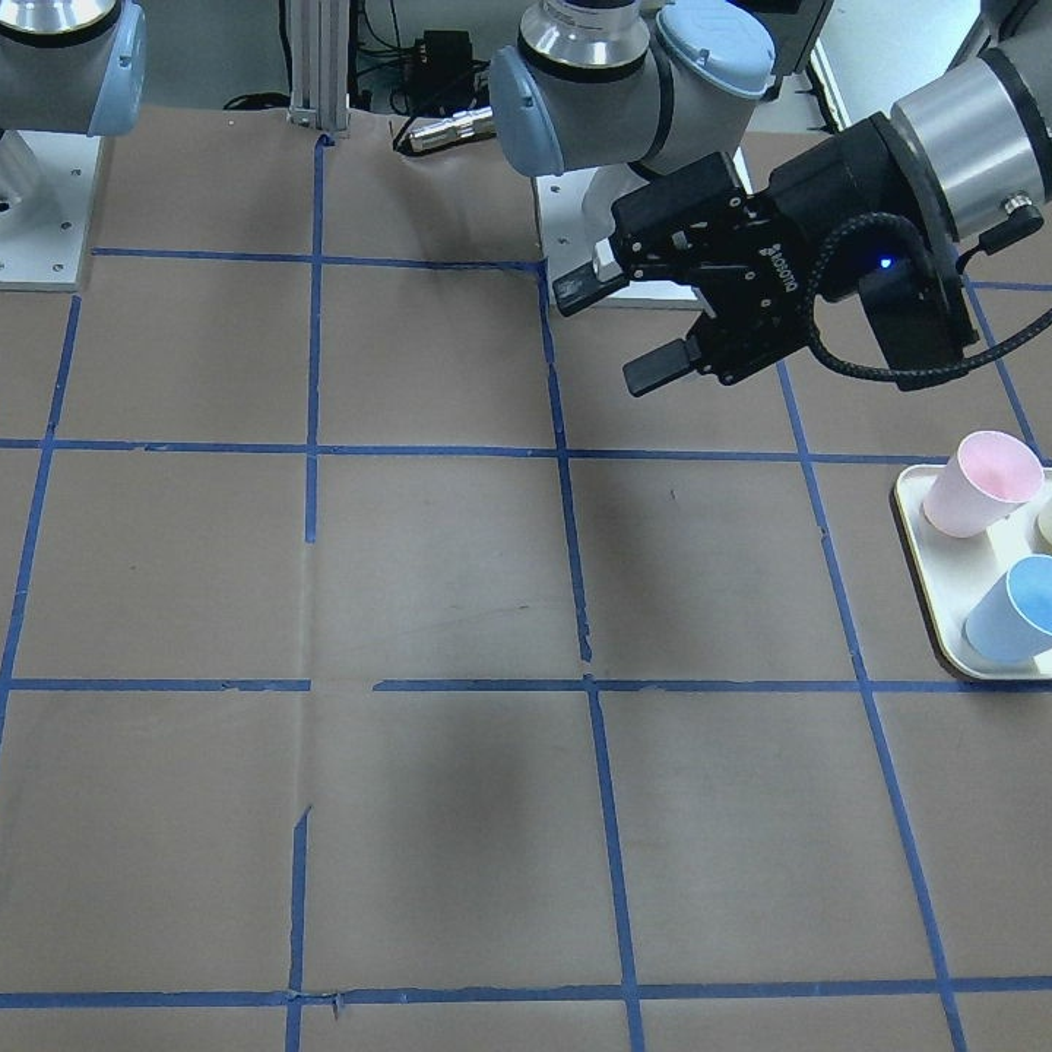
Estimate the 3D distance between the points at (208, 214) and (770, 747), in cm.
78.5
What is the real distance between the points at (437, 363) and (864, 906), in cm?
61.1
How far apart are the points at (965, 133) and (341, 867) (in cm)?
61.5
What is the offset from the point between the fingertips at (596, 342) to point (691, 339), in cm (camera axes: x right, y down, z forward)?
5.8, -0.5, 1.8
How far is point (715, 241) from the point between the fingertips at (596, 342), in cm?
8.7
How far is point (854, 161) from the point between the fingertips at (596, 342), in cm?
15.3
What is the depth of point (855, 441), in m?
0.999
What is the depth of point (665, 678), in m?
0.870
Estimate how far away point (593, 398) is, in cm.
101.7
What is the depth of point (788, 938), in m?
0.768
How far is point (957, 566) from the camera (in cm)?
93.9
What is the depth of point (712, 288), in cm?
52.3
